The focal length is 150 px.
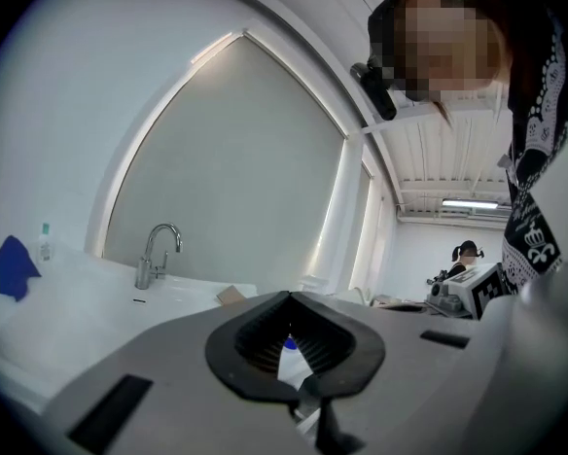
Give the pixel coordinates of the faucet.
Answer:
(143, 273)

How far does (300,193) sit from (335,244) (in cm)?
63.1

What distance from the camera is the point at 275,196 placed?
3.442 feet

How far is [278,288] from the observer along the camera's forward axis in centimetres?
118.0

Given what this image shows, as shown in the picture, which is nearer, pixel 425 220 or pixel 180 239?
pixel 180 239

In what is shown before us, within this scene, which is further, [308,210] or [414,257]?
[414,257]

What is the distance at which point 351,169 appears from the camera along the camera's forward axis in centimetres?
152.1

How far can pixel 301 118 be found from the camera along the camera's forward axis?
111.5 centimetres

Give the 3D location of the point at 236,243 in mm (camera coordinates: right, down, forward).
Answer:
(-295, 101, 892)

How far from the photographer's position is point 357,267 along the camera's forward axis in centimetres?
218.2

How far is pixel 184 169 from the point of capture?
63.9 cm

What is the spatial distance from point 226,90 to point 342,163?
143.2 centimetres

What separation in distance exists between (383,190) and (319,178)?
2.061 metres

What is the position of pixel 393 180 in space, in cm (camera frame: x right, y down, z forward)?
(214.4, -91.5, 236.9)

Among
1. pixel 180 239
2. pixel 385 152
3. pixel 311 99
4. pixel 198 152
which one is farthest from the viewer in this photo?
pixel 385 152

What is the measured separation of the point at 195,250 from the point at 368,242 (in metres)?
2.381

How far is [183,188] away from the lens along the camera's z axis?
65.2 centimetres

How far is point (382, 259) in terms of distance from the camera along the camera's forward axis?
103.89 inches
